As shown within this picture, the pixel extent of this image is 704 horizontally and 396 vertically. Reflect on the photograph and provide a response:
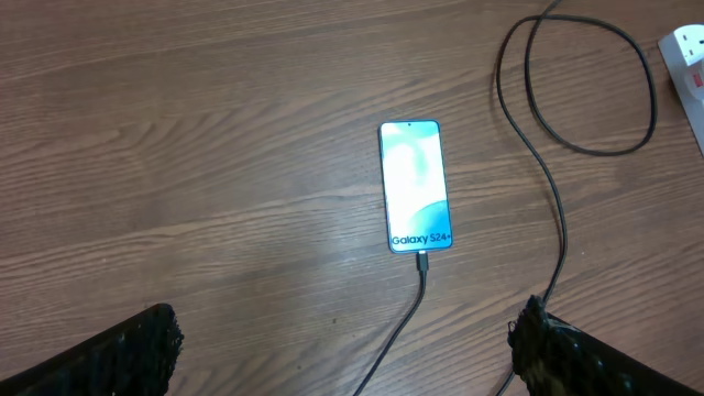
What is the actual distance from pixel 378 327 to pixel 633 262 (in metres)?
0.335

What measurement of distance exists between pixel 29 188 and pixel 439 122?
47.7 centimetres

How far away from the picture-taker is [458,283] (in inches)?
16.59

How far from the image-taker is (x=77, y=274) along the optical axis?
14.98 inches

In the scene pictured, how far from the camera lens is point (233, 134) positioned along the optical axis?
1.383 ft

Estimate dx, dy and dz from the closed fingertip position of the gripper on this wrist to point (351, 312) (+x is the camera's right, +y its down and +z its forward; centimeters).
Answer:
(-0.1, 9.5, 30.9)

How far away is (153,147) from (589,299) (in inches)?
21.71

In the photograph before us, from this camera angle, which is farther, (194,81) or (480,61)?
(480,61)

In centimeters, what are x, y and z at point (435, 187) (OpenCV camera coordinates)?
(9.8, -1.3, 42.8)

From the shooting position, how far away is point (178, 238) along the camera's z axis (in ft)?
1.302

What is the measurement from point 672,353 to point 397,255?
363 mm

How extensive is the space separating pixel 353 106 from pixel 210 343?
31.8cm

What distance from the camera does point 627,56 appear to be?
496 mm

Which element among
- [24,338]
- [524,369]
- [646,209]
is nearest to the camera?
[524,369]

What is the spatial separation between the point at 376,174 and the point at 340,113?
3.43 inches

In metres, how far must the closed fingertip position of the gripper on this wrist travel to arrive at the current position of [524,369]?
0.050

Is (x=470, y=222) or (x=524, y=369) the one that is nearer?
(x=524, y=369)

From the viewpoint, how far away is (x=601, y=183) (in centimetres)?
46.1

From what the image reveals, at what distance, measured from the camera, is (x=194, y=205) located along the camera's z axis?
404 millimetres

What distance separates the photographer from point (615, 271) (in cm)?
44.4

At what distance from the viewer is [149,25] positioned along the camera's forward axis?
1.417ft

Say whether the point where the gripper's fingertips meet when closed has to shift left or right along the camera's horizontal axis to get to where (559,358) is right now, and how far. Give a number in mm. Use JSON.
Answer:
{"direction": "right", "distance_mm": 48}

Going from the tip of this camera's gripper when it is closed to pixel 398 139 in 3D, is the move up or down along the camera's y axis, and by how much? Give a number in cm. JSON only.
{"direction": "up", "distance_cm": 10.6}

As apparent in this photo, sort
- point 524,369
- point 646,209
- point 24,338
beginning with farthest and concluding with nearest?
1. point 646,209
2. point 24,338
3. point 524,369

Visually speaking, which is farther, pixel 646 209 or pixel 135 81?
pixel 646 209

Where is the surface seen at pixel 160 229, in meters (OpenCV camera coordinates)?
(-0.215, 0.034, 0.396)

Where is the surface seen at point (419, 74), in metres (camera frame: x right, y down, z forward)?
(0.086, -0.160, 0.458)
